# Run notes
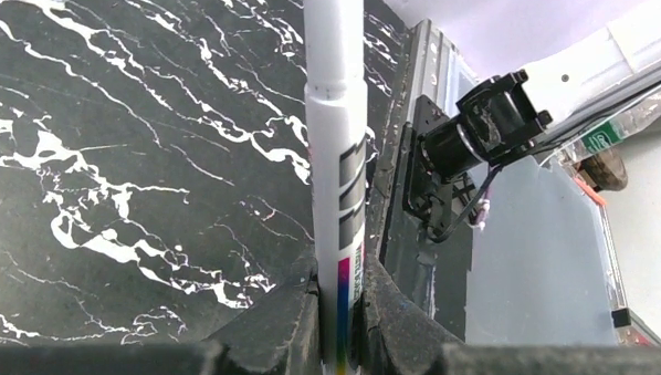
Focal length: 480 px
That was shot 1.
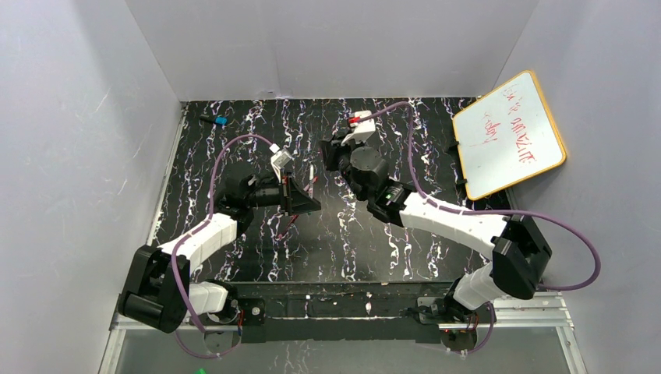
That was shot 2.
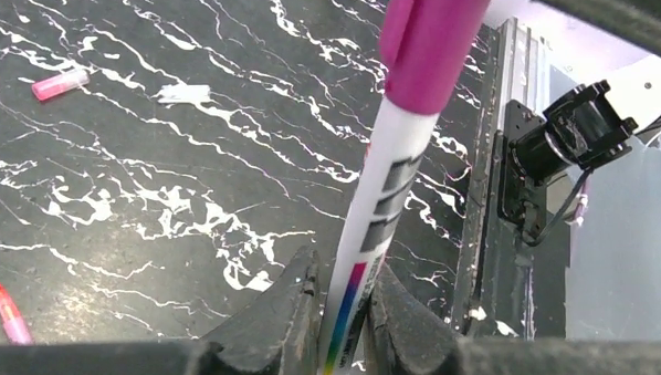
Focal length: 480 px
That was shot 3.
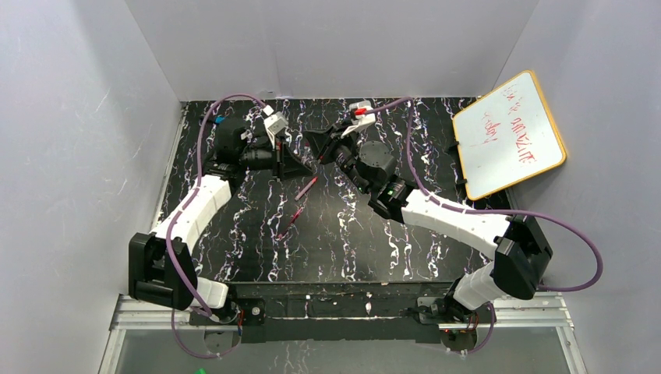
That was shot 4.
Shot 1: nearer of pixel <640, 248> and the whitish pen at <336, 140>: The whitish pen at <336, 140>
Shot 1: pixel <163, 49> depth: 382 millimetres
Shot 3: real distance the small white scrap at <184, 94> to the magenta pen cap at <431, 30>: 390 millimetres
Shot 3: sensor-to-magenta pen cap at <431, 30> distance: 65 millimetres
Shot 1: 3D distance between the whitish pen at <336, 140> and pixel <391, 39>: 623 millimetres
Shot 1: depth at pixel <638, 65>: 409 millimetres
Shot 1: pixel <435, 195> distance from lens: 542 millimetres
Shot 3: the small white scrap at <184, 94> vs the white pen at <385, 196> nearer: The white pen
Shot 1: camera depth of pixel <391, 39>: 662 millimetres
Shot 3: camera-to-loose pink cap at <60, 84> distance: 371 millimetres
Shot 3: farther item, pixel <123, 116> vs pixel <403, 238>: Pixel <403, 238>
